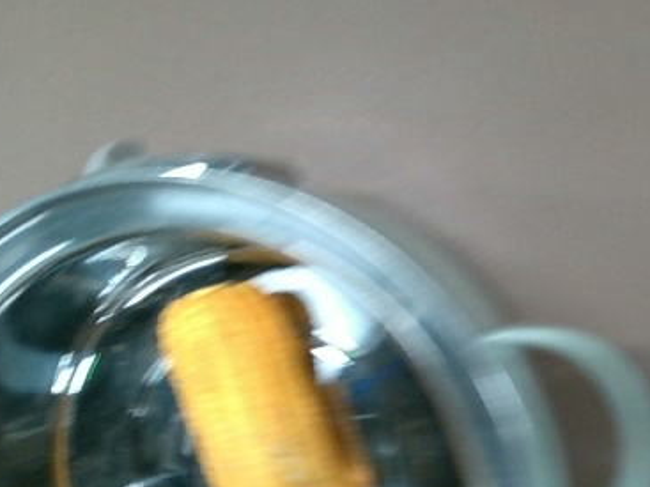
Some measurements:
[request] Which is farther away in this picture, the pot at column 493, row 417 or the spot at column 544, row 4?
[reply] The spot at column 544, row 4
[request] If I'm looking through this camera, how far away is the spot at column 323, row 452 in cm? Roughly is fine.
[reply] 24 cm
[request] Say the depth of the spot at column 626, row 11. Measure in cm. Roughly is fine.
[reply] 31 cm
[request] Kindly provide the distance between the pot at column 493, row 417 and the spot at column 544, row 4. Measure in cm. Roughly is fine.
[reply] 21 cm
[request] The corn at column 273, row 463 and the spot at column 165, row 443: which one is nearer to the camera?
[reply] The corn at column 273, row 463
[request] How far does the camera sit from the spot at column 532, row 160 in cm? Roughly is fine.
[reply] 32 cm
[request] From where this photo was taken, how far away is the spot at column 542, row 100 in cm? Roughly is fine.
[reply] 32 cm
